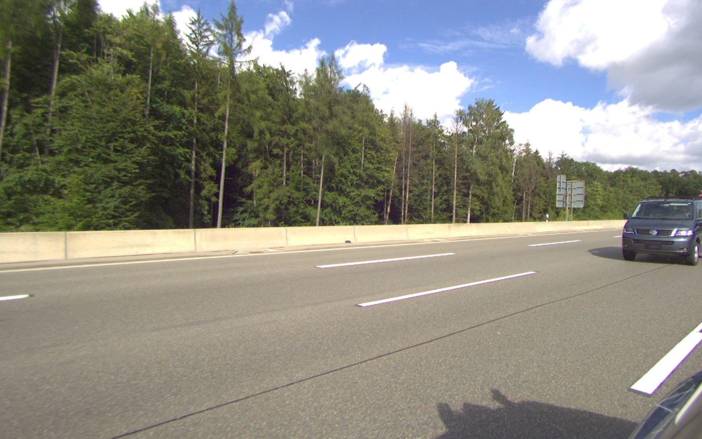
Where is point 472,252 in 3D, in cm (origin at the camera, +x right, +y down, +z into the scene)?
(440, 116, 1414)

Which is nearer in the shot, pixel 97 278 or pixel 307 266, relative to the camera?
pixel 97 278

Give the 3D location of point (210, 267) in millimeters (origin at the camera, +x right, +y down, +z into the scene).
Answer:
(-3563, 1181, 10027)

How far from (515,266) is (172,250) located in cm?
1044

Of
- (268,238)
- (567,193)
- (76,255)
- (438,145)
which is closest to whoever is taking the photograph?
(76,255)

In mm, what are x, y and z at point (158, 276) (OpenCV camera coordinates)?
(-4152, 1186, 8532)

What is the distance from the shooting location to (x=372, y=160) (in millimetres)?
50444

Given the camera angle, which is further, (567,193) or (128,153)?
(567,193)

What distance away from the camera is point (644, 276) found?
9.23 m

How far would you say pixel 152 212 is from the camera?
39.5 meters

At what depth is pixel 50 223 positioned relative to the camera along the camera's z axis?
27.5 m

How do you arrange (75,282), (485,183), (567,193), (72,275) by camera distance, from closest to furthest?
1. (75,282)
2. (72,275)
3. (567,193)
4. (485,183)

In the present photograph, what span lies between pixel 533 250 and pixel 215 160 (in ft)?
144

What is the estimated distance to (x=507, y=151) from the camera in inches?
2879

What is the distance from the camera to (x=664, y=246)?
1182 centimetres

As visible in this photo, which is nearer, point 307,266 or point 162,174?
point 307,266

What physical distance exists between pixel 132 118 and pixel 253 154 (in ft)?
79.8

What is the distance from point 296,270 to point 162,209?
42278mm

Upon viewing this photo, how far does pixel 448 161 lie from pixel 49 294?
60.7 meters

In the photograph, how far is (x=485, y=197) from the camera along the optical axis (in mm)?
73940

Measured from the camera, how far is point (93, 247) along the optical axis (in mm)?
11392

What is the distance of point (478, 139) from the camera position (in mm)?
64163

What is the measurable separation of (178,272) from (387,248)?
839 cm
